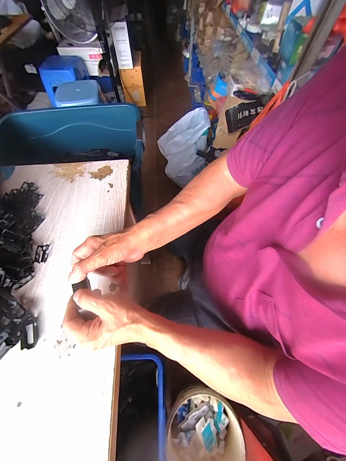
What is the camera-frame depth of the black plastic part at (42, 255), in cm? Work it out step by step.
Edges: (43, 245), (40, 263)
True size across the line of sight ~ 4.0 cm
Size in the image = sqrt((43 - 40)**2 + (263 - 245)**2) = 18 px
Focal length ~ 180 px
Depth = focal length * true size / size in the image = 180 * 4.0 / 18 = 40.0 cm
